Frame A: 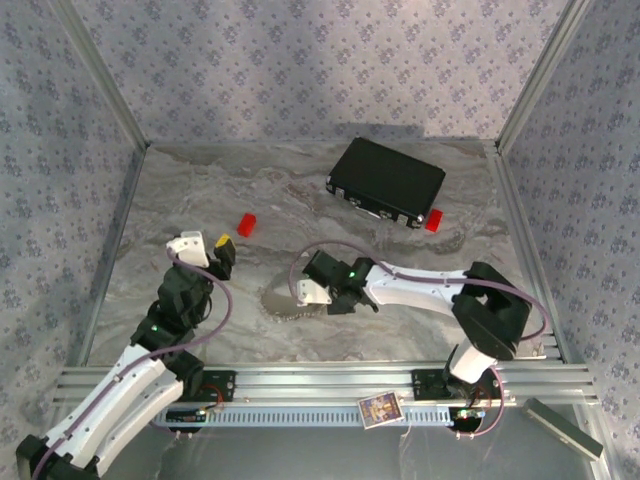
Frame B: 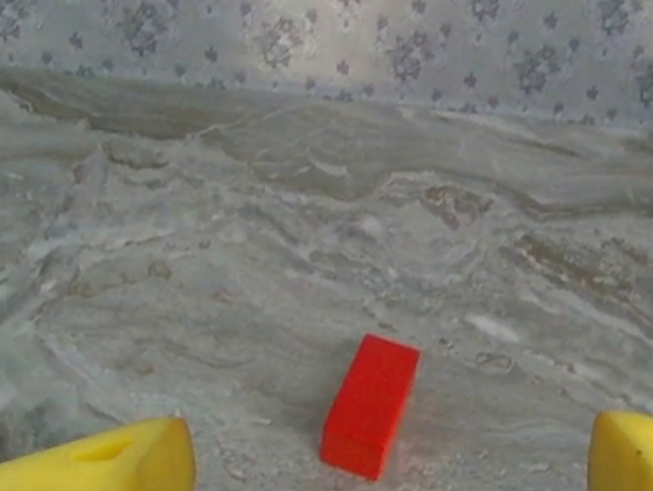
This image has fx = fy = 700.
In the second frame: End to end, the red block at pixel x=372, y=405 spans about 6 centimetres.
